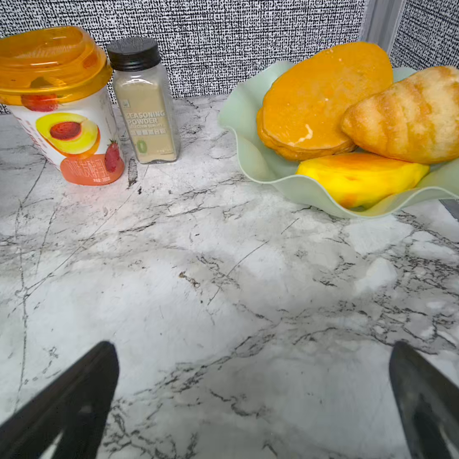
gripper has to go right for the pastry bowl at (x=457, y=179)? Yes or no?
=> yes
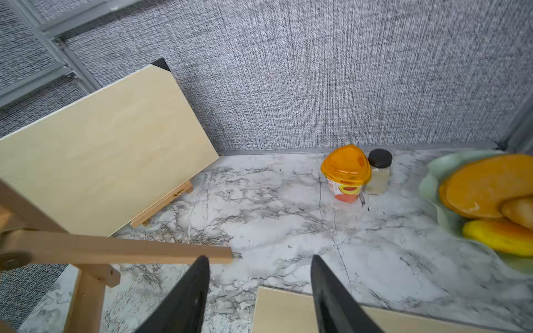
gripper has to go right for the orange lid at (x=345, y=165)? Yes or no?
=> yes
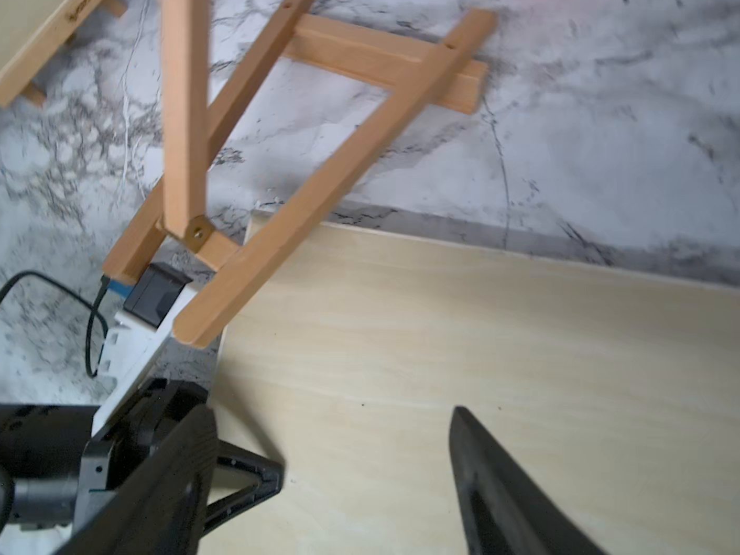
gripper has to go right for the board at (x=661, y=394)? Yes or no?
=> yes
